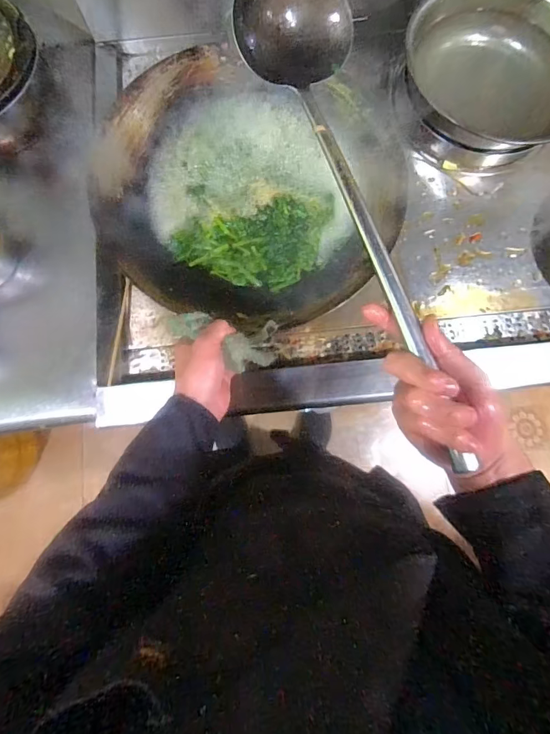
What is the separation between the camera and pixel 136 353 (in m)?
0.729

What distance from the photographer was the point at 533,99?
0.710 m

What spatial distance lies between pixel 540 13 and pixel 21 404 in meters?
1.138

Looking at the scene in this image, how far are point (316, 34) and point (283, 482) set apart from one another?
18.61 inches

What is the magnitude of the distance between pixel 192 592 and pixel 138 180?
54.3cm

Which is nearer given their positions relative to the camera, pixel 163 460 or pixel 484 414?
pixel 484 414

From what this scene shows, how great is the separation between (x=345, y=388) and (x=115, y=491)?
0.386 metres

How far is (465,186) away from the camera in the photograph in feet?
2.477

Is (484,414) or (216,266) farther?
(216,266)

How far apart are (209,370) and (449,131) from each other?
0.638 meters

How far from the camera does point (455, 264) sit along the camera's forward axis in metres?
0.745

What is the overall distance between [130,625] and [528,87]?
1.003 metres

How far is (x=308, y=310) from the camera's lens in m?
0.569

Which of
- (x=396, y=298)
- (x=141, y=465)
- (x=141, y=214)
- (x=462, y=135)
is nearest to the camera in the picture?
(x=396, y=298)

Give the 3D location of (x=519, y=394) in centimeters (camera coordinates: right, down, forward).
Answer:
(82.5, 5.8, 150.5)

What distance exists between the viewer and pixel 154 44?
746 millimetres

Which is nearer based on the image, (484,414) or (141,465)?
(484,414)

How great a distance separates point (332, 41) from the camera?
372mm

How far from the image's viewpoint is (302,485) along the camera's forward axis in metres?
0.479

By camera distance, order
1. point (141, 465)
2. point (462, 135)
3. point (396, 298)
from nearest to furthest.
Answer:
point (396, 298) → point (141, 465) → point (462, 135)

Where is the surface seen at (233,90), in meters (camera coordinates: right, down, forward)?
(-0.070, -0.465, 0.600)

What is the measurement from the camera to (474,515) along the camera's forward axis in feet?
1.396

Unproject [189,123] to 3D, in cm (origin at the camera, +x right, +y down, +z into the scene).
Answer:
(-14.2, -41.0, 60.7)
